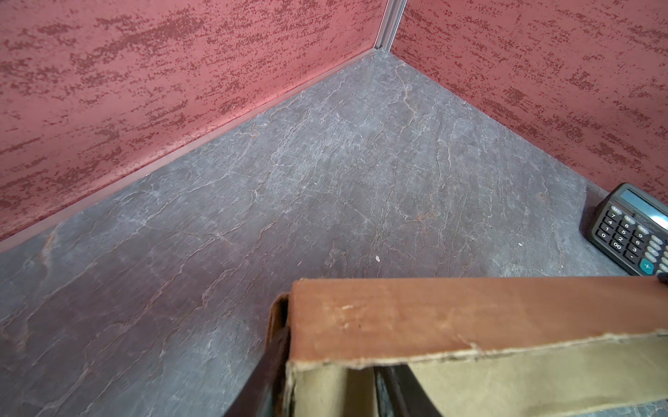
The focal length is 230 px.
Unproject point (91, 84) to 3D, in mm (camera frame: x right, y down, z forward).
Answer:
(-230, -110, 224)

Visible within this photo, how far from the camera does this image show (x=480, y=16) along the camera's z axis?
0.492 metres

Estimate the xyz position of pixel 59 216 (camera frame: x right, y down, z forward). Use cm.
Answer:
(-29.1, 1.0, 25.1)

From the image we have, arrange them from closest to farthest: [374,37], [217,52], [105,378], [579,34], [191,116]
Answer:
[105,378] → [217,52] → [191,116] → [579,34] → [374,37]

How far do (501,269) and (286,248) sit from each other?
0.295 metres

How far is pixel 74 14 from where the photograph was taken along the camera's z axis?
19.0 centimetres

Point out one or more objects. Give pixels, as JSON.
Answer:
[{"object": "black calculator", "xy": [636, 231]}]

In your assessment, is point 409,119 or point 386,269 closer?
point 386,269

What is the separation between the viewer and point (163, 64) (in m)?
0.261

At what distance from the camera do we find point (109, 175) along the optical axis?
286 millimetres

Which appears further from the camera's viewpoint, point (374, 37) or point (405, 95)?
point (374, 37)

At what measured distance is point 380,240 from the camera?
0.311 metres

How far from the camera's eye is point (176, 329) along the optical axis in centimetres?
22.0

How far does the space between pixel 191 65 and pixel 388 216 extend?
1.015 feet

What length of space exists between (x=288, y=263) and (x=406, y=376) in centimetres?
21.7

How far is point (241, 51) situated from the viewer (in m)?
0.327

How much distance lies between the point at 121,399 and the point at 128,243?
0.133 metres

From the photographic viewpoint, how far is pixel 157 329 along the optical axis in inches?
8.56
